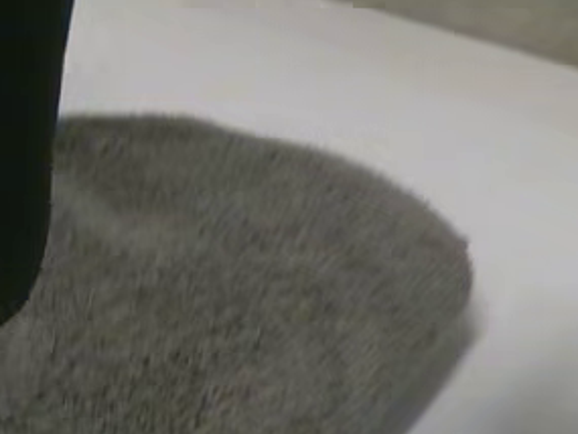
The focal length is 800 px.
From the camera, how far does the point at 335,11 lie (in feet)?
2.685

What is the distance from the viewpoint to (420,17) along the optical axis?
31.29 inches

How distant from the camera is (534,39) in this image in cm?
71.6

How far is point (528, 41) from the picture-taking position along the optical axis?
2.366 feet

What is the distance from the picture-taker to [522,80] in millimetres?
649
